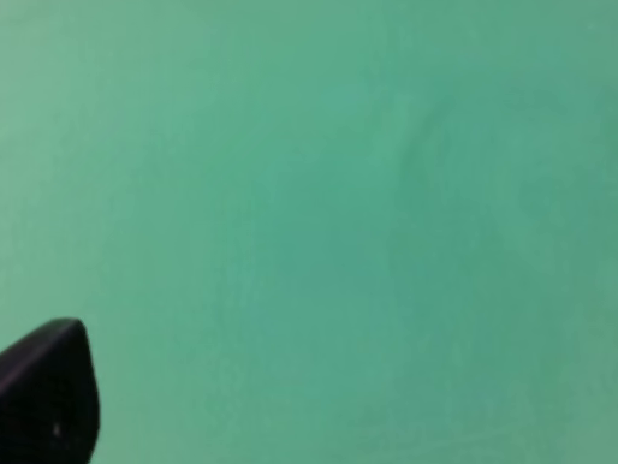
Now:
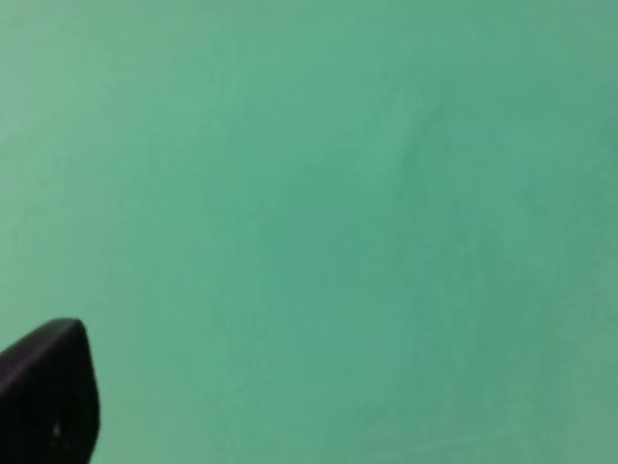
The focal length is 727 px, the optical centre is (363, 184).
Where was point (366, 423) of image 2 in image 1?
[364, 423]
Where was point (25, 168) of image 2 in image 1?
[24, 167]
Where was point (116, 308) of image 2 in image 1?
[114, 307]
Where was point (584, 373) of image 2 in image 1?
[584, 373]
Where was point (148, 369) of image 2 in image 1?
[146, 369]
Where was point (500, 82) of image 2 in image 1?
[500, 82]
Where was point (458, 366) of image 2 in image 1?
[457, 366]
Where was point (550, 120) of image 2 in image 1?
[549, 120]
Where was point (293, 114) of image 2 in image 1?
[293, 114]
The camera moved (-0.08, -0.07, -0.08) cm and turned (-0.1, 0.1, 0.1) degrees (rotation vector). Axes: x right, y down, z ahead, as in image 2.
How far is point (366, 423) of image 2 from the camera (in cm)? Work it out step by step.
Match in image 1: (364, 423)
Lens distortion: small
Corrected for the turn = (364, 423) rotated by (0.1, -0.1, -0.1) degrees = (363, 422)
Parallax in x = 363 - 366 = -3 px, too small to triangulate
Depth by eye ≈ 33.5 cm
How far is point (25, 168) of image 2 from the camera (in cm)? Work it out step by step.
Match in image 1: (24, 167)
Lens distortion: small
Corrected for the turn = (24, 167) rotated by (0.1, -0.1, -0.1) degrees = (22, 166)
Parallax in x = 22 - 25 = -3 px, too small to triangulate
Depth by eye ≈ 40.8 cm
